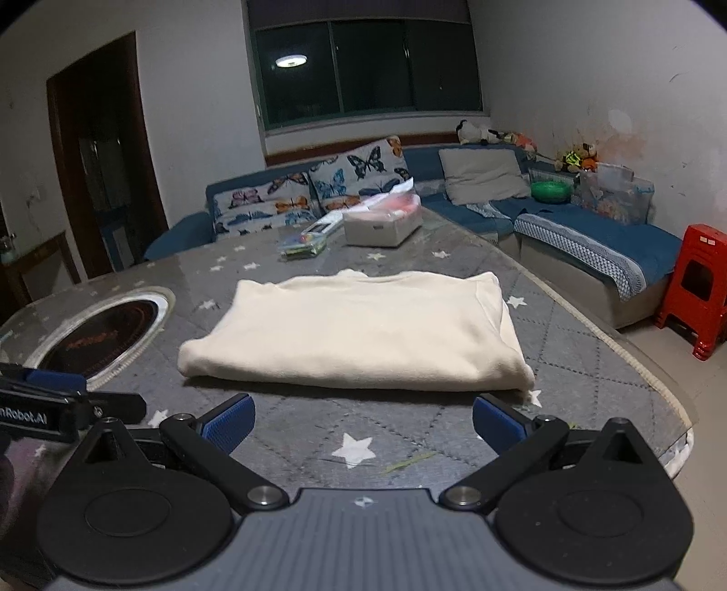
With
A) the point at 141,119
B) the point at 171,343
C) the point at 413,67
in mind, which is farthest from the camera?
the point at 413,67

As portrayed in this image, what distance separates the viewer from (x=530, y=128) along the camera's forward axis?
219.6 centimetres

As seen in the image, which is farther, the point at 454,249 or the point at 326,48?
the point at 326,48

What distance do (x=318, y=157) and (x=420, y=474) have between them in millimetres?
2455

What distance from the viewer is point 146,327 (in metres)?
0.39

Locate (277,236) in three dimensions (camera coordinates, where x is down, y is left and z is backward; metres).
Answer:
(-0.151, 0.167, -0.630)

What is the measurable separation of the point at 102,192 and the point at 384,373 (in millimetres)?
4386

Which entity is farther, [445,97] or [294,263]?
[445,97]

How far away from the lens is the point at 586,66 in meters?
1.36

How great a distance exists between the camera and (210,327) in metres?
0.35

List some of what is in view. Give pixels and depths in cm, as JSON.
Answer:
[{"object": "blue sofa", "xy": [590, 236], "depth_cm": 126.4}]

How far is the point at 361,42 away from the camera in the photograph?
89.60 inches

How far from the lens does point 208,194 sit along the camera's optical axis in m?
1.92

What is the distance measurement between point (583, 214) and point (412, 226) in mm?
1600

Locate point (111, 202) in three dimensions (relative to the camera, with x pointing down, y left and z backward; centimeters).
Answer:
(-133.9, 303.3, -306.0)

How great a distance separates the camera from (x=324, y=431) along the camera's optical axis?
0.21 m

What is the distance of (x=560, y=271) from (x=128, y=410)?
5.388 feet

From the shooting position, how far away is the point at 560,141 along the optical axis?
1923 mm
